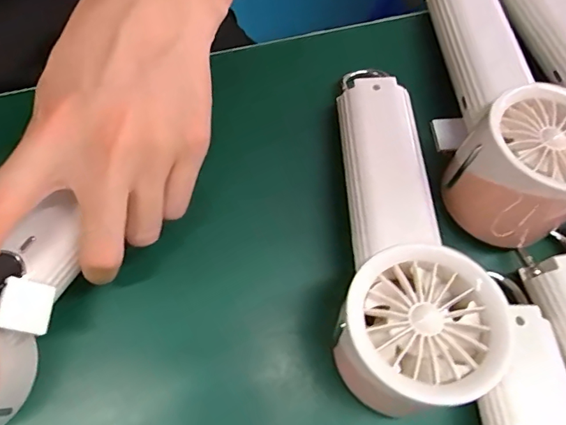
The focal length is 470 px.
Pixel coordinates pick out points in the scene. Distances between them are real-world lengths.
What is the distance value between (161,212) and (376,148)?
4.45 inches

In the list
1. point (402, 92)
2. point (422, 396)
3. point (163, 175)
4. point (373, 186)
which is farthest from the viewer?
point (402, 92)

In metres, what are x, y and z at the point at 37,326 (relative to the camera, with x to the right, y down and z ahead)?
(-0.101, 0.047, 0.187)

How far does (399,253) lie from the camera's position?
204 mm

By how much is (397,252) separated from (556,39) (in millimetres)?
172

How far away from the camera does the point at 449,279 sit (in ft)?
0.68

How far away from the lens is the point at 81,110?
0.598 feet

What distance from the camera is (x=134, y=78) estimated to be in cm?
19.0

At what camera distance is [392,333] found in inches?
7.87

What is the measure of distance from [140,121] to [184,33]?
4.7 centimetres

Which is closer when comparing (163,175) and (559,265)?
(163,175)

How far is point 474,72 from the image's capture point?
26.3 centimetres

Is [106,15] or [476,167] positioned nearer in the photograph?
[106,15]

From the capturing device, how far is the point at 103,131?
0.604 ft

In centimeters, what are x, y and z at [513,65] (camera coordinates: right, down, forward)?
(13.4, -8.6, 28.1)

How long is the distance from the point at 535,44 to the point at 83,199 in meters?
0.28

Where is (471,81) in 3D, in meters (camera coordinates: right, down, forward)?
(0.103, -0.072, 0.264)

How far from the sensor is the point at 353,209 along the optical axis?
0.791 feet

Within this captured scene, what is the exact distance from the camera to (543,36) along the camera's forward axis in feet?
0.93

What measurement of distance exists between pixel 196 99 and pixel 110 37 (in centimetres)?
4.5

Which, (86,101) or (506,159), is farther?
(506,159)

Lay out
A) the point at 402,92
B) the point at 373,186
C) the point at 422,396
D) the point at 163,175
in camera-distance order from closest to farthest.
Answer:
1. the point at 422,396
2. the point at 163,175
3. the point at 373,186
4. the point at 402,92

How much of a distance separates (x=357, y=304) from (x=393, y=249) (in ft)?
0.10
